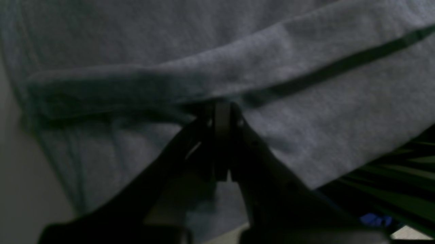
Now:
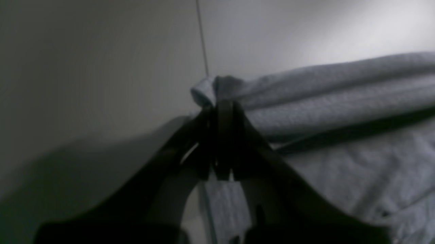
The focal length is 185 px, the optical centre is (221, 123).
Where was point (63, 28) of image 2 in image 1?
out of view
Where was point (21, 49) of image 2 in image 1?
out of view
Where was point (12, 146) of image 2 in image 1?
out of view
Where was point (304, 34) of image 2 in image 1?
out of view
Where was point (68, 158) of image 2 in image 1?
out of view
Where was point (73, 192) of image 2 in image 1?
out of view
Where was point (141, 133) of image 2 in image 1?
out of view
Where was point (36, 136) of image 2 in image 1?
out of view
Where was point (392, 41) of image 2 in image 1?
out of view
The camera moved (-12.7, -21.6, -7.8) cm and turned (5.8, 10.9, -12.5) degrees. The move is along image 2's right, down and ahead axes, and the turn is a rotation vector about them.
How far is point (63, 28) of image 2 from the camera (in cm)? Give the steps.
Match in image 1: out of view, so can't triangulate
Estimated depth ≈ 14.4 cm
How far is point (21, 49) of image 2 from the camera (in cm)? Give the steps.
Match in image 1: out of view, so can't triangulate
Estimated depth ≈ 13.7 cm
